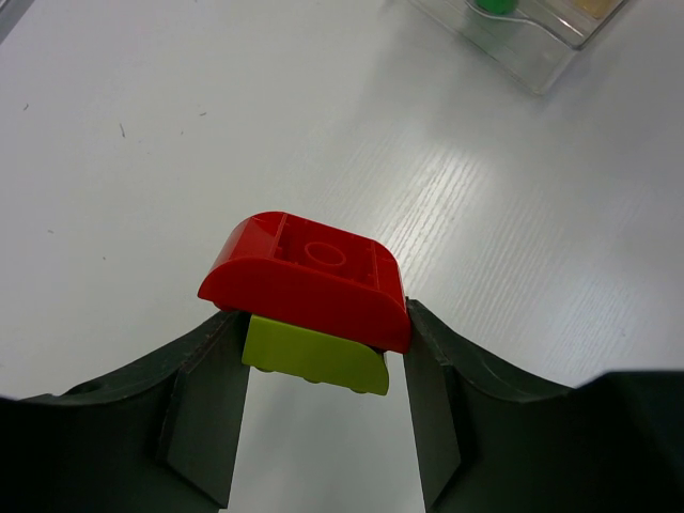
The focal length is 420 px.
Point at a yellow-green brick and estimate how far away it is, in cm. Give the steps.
Position in the image: (315, 362)
Edges: (245, 339), (388, 377)
Apparent span = √((388 - 245)² + (377 - 339)²) = 148 px
Physical span ≈ 4.6 cm
Depth = focal length × physical span / apparent span = 420 × 4.6 / 148 = 13.1 cm
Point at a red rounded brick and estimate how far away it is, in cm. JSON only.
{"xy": [310, 273], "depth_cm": 11.5}
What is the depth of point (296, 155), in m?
0.337
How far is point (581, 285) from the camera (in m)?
0.304
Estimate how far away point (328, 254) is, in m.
0.129
